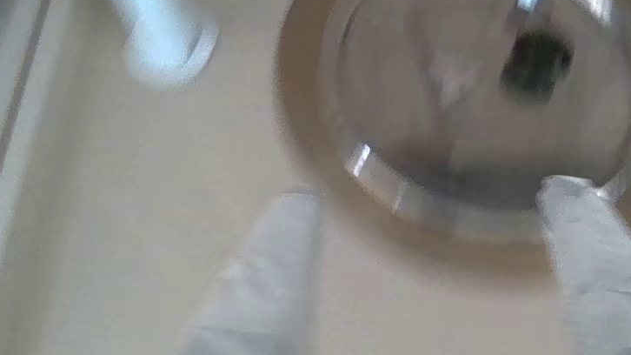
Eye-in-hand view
### Find the distance between the lid at column 435, row 23 and the camera.
42.7cm

### Let me know whether the spot at column 6, row 76 is farther from the camera than 26cm. Reply YES or NO.
YES

### How far away does the spot at column 625, row 169 sit from the point where this was shot?
37.2cm

